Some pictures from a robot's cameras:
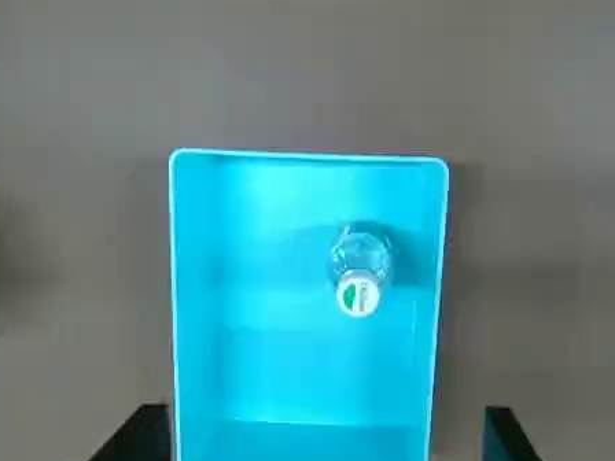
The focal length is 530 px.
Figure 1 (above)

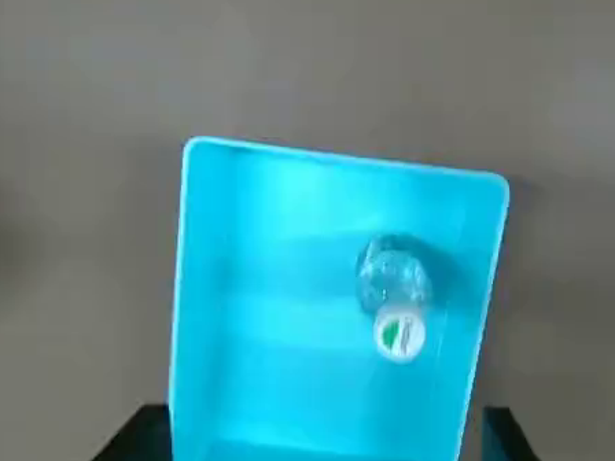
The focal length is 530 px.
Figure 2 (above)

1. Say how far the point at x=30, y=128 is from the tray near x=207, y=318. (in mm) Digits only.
239
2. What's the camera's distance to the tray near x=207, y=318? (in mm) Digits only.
492
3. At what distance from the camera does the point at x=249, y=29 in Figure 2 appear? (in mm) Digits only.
476
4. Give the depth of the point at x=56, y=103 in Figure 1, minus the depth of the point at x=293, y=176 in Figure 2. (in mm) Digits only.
85
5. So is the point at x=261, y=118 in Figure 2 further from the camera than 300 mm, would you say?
yes
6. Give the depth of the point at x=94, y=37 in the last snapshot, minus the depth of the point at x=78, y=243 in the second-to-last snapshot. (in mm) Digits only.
-110
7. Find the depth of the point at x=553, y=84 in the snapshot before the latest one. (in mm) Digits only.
522
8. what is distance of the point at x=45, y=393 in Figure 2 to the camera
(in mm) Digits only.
561
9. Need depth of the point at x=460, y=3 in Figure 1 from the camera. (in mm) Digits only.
519
